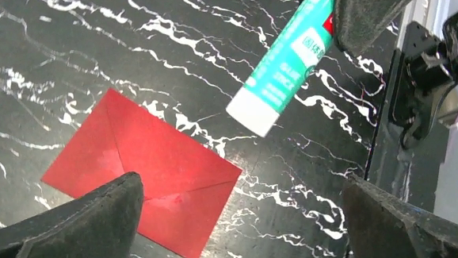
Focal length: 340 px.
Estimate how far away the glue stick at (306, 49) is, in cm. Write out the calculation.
True span ≈ 1.8 cm
Edge pixels: (282, 32), (320, 59)
Span in the image = √((320 - 282)² + (59 - 32)²) = 47 px
Distance = focal length × true span / span in the image = 340 × 1.8 / 47 = 13.0 cm
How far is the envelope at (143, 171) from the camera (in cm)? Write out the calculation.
True span ≈ 16.3 cm
Edge pixels: (75, 134), (220, 212)
Span in the image = √((220 - 75)² + (212 - 134)²) = 165 px
Distance = focal length × true span / span in the image = 340 × 16.3 / 165 = 33.6 cm
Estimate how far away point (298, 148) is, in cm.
42.2
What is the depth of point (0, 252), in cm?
6.6
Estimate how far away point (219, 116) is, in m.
0.393
